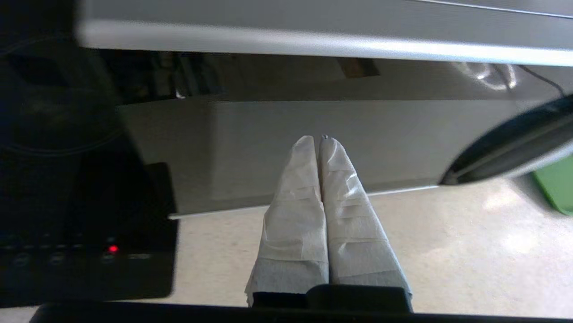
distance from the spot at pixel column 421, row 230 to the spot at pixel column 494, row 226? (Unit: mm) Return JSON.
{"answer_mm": 126}
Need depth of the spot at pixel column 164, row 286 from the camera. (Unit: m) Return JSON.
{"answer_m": 0.289}
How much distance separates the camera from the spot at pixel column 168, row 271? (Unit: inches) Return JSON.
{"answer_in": 11.6}
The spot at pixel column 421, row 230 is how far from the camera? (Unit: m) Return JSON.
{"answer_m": 0.391}
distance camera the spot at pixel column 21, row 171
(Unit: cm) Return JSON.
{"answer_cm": 30.0}
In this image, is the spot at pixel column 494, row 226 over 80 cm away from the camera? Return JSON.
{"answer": false}
